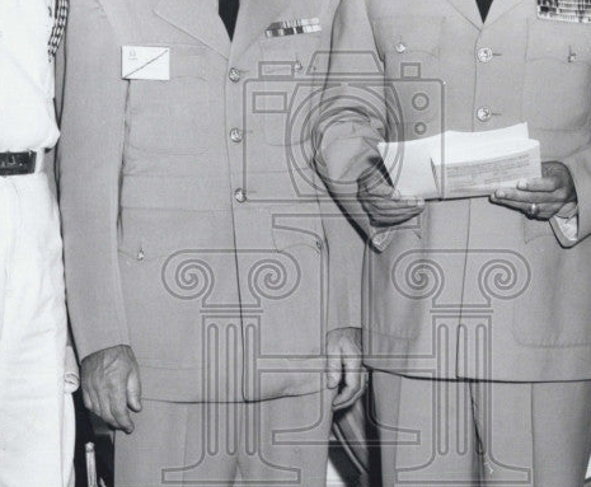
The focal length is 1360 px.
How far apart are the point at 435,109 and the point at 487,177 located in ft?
0.58

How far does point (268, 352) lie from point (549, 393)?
59cm

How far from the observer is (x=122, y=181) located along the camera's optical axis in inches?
111

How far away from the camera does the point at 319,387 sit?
2869 mm

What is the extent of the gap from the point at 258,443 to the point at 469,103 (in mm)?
829

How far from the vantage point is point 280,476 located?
285 cm

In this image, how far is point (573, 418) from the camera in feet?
9.20

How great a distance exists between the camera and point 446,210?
2.79 metres

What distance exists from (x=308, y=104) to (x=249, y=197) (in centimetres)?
23

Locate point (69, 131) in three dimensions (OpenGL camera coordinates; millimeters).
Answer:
(-466, 231, -2819)

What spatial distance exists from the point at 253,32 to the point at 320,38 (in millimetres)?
142

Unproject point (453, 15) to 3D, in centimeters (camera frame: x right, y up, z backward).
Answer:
(32, 47, -276)

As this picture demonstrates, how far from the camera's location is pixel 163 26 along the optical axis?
280 cm

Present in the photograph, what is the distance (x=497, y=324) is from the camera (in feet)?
9.21

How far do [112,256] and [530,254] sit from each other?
33.6 inches

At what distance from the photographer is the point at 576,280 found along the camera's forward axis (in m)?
2.79

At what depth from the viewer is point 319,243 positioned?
2859 mm

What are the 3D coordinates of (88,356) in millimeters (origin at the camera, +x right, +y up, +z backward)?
(-427, -233, -2852)
